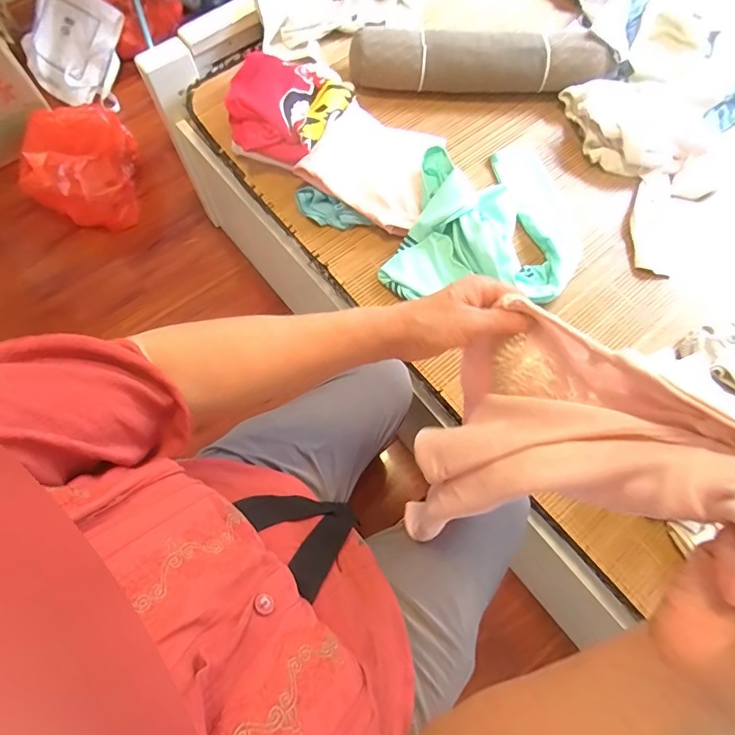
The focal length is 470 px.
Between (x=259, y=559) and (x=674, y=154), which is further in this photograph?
(x=674, y=154)

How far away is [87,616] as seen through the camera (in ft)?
0.744

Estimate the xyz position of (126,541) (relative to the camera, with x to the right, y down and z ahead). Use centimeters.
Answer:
(-13.0, 9.4, 25.1)

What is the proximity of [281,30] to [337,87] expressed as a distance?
220mm

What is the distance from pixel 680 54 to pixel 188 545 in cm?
122.2

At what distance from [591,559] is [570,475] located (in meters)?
0.422

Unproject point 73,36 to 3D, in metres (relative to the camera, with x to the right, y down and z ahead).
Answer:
(-0.897, -1.010, 1.419)

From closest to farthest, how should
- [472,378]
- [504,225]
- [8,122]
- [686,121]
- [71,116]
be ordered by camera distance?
[472,378]
[504,225]
[686,121]
[71,116]
[8,122]

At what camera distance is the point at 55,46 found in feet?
4.644

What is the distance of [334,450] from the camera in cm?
59.0

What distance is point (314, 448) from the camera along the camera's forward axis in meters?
0.574

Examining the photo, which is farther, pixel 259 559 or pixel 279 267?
pixel 279 267

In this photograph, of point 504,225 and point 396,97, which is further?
point 396,97

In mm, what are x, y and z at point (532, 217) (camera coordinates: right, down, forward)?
(301, -273, 846)

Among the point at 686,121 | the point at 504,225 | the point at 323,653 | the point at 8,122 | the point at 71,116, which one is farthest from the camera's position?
the point at 8,122

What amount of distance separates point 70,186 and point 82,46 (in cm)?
54.9

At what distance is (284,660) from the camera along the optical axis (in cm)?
26.4

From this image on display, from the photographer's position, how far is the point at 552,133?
924 mm

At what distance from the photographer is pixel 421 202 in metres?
0.799

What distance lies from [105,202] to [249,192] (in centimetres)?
62.3

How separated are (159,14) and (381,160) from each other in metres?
1.264

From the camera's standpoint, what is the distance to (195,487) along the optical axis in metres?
0.327

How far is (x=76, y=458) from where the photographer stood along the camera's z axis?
277mm
